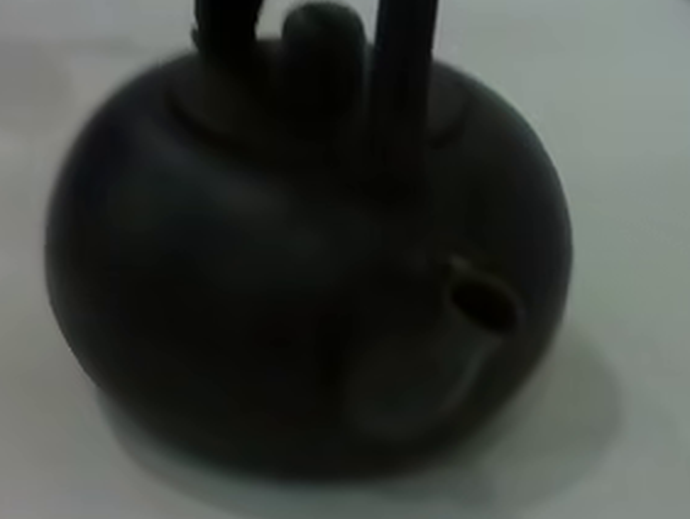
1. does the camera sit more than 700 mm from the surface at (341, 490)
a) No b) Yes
a)
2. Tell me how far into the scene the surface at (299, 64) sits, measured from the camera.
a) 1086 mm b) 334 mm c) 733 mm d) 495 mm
b)
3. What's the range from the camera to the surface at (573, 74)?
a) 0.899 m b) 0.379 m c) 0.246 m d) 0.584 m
d)
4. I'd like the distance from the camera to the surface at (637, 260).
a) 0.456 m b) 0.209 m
a)
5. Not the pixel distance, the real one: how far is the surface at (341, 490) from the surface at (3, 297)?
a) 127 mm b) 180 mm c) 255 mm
a)
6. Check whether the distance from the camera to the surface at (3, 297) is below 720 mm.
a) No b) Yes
b)
